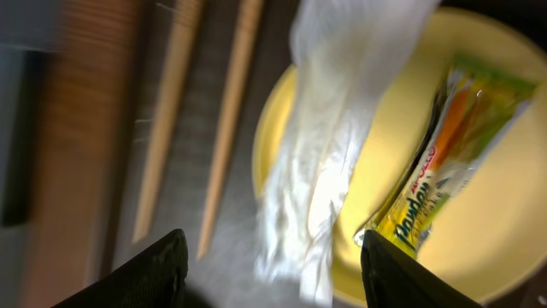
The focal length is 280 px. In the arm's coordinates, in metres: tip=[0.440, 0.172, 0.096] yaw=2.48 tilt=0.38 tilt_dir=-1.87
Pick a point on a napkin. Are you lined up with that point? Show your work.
Napkin: pixel (332, 128)
Going straight down, the gripper lands at: (290, 194)
Offset right in the picture ≈ 0.027 m
Offset up in the picture ≈ 0.044 m
Picture right, in the arm's axes = (cos(yaw), sin(yaw)) = (cos(2.48), sin(2.48)) = (-0.789, 0.614)
Picture up, in the arm's axes = (-sin(yaw), cos(yaw)) = (-0.614, -0.789)
Move = offset right × picture right + offset up × picture up = 0.027 × (-0.789, 0.614) + 0.044 × (-0.614, -0.789) = (-0.048, -0.018) m
Goal = tip + move = (0.440, 0.172) + (-0.048, -0.018) = (0.392, 0.154) m
Length of the move = √((-0.048)² + (-0.018)²) = 0.051 m
Lined up (within 0.02 m)? 0.051 ≥ 0.02, so no
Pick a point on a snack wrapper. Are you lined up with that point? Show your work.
Snack wrapper: pixel (444, 162)
Going straight down, the gripper lands at: (290, 194)
Offset right in the picture ≈ 0.091 m
Offset up in the picture ≈ 0.024 m
Picture right, in the arm's axes = (cos(yaw), sin(yaw)) = (cos(2.48), sin(2.48)) = (-0.789, 0.614)
Picture up, in the arm's axes = (-sin(yaw), cos(yaw)) = (-0.614, -0.789)
Move = offset right × picture right + offset up × picture up = 0.091 × (-0.789, 0.614) + 0.024 × (-0.614, -0.789) = (-0.087, 0.037) m
Goal = tip + move = (0.440, 0.172) + (-0.087, 0.037) = (0.353, 0.209) m
Length of the move = √((-0.087)² + 0.037²) = 0.095 m
Lined up (within 0.02 m)? 0.095 ≥ 0.02, so no
